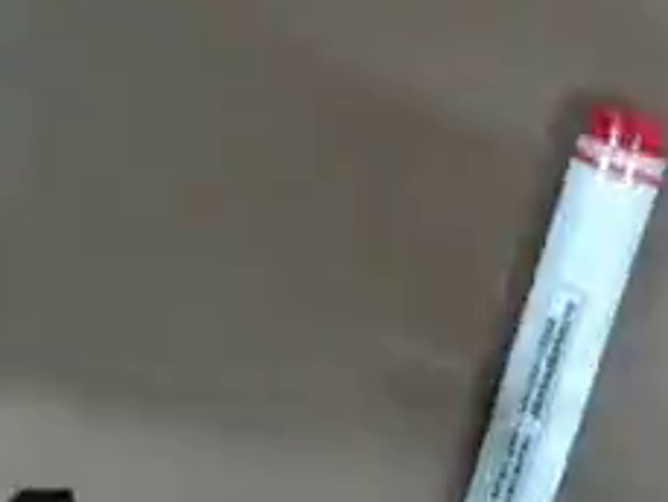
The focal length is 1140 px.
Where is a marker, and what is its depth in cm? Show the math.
Location: (616, 164)
Edge pixels: (479, 463), (554, 487)
Size in the image = √((554 - 479)² + (487 - 463)²) = 79 px
True size ≈ 1.2 cm
Depth = focal length · true size / size in the image = 1140 · 1.2 / 79 = 17.3 cm
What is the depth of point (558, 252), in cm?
17.6
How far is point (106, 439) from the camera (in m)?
0.189
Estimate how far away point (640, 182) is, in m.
0.174
